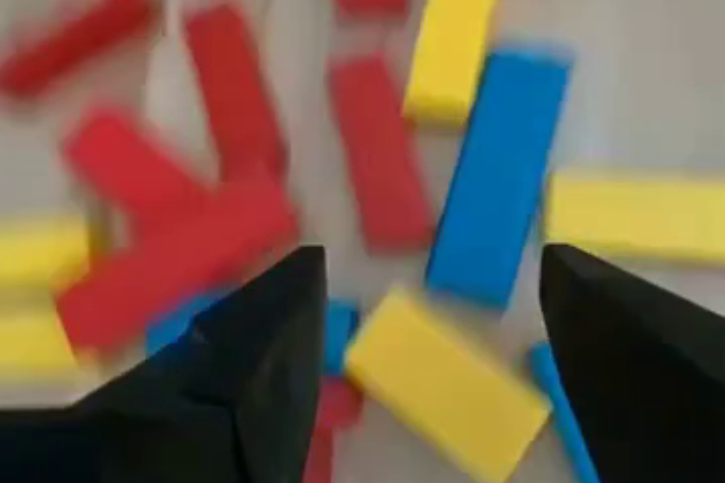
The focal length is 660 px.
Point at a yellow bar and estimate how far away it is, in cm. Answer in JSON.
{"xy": [19, 255], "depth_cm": 24.6}
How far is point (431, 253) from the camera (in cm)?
22.2
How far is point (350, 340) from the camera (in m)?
0.22
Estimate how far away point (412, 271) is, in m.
0.23
